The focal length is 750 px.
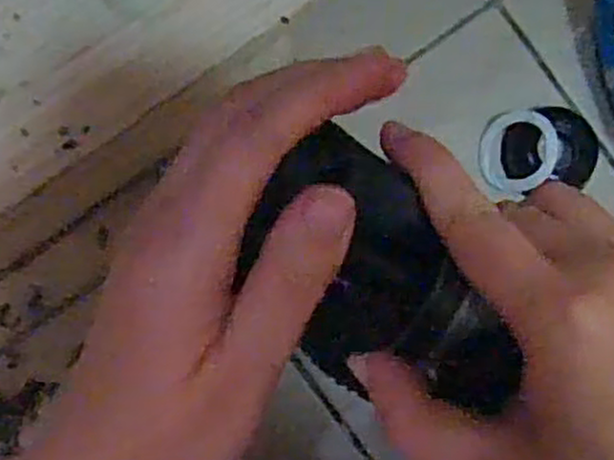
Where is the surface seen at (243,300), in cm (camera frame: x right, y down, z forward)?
(-1.6, 1.8, 19.6)

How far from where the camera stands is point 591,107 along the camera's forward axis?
600 mm

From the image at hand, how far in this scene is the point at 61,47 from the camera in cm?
49.7

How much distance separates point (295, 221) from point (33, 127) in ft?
1.14

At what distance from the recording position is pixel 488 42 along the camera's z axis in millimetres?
623

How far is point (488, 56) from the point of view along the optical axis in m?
0.62

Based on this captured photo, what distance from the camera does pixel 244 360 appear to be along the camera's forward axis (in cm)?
19.5

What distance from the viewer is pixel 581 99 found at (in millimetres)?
603

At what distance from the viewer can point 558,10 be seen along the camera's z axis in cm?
61.7

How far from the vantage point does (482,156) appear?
596mm

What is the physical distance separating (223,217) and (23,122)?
1.110ft

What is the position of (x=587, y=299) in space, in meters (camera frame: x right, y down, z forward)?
(0.076, 0.019, 0.193)

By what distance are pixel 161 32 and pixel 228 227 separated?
0.33m

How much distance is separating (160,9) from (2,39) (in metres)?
0.10

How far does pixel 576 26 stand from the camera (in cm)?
61.4

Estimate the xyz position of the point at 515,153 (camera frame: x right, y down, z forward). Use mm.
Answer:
(166, -61, 582)

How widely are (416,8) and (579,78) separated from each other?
0.484 feet
